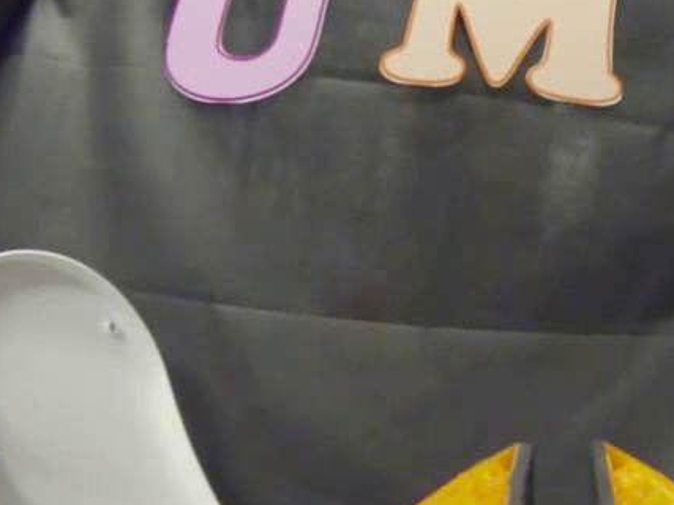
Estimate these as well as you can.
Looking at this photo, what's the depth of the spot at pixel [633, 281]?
0.680 meters
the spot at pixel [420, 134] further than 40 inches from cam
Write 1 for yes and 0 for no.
0
